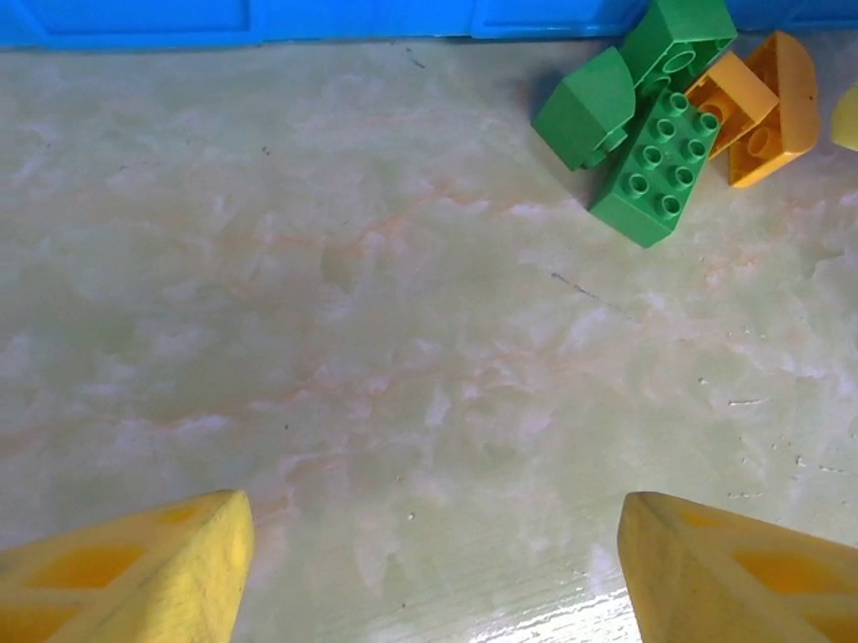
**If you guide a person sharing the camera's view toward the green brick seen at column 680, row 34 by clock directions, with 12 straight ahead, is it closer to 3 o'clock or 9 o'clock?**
3 o'clock.

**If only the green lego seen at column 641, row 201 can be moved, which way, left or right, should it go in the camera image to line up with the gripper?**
Left.

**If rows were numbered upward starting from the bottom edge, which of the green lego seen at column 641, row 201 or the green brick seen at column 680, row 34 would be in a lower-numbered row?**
The green lego.

